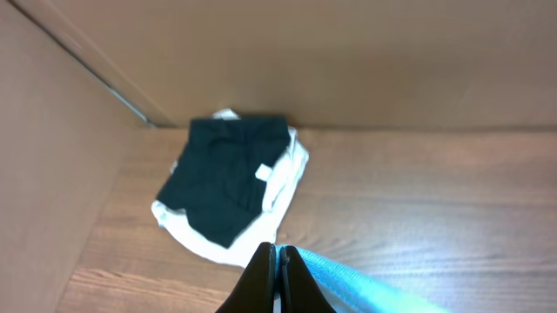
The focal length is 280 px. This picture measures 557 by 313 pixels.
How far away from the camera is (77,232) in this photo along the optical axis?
2.072 ft

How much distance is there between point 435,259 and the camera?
492 mm

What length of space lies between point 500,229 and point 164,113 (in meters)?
0.774

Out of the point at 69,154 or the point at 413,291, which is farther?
the point at 69,154

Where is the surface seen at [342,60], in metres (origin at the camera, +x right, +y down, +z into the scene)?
(0.102, -0.158, 0.459)

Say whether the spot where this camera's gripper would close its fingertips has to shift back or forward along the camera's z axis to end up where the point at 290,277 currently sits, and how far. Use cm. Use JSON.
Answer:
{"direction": "back", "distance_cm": 2.6}

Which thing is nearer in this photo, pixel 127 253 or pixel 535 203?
pixel 535 203

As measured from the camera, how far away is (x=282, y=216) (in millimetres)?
563

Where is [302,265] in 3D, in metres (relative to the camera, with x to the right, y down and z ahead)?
(0.006, 0.029, 0.076)

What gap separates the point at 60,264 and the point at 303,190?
54.3 centimetres

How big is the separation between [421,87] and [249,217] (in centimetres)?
38.2

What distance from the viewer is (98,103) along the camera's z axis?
2.204 ft

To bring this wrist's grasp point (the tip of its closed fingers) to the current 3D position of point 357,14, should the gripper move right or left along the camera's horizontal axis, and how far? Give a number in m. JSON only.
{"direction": "right", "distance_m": 0.105}

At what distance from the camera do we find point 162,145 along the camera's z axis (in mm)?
751

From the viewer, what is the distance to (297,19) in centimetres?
39.8

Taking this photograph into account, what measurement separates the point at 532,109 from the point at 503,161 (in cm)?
10.6

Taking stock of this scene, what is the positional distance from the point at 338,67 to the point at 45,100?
1.878 feet

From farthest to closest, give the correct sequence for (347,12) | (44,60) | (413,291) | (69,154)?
(69,154)
(44,60)
(413,291)
(347,12)

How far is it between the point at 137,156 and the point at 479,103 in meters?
0.790

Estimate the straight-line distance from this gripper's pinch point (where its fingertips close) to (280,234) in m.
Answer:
0.490

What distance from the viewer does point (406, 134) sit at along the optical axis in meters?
0.622

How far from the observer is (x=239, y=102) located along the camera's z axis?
62.8 cm

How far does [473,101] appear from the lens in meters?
0.506

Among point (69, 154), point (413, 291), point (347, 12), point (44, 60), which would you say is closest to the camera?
point (347, 12)

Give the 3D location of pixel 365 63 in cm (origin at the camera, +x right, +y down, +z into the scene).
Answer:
(14.1, -15.3, 46.0)

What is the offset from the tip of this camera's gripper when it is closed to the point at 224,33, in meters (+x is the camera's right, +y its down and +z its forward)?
(-0.085, -0.229, 0.349)
